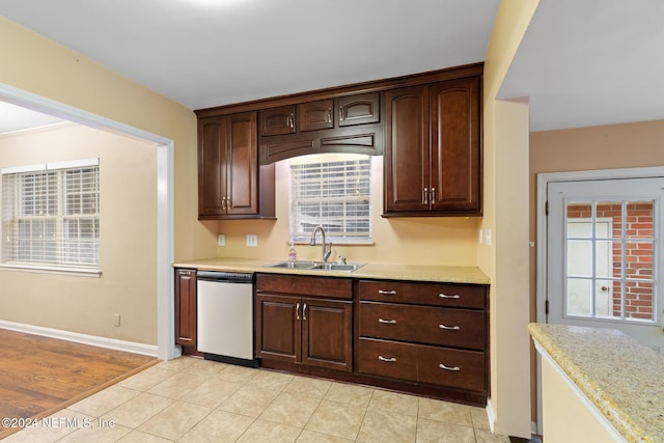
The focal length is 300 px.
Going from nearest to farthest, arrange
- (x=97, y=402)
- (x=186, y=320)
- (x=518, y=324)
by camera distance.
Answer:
(x=518, y=324) → (x=97, y=402) → (x=186, y=320)

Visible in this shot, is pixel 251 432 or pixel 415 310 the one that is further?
pixel 415 310

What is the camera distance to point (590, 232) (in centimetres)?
245

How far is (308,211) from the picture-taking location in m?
3.27

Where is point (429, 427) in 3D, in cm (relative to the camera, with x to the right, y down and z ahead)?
(63, 133, 193)

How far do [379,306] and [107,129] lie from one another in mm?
2624

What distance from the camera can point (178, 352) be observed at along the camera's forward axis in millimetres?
3004

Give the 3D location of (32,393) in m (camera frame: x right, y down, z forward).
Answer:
(-2.34, 1.35, 2.35)

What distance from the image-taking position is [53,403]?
2.23 metres

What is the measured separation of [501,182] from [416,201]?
72 cm

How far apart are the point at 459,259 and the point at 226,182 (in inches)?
95.4

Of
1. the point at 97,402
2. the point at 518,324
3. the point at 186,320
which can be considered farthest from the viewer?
the point at 186,320

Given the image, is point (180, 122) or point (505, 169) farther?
point (180, 122)

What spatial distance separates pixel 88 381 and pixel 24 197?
2.86m

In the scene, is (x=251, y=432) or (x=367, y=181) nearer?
(x=251, y=432)

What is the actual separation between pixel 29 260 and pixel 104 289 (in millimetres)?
1492

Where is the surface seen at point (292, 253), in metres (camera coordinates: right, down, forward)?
(-0.42, 0.34, 3.17)

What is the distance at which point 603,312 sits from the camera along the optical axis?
7.91 feet

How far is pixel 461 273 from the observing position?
7.66 ft

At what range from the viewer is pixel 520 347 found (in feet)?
6.06

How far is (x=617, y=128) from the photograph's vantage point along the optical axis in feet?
7.67

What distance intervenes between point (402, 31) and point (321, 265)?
2.07 meters

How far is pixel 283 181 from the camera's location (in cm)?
331
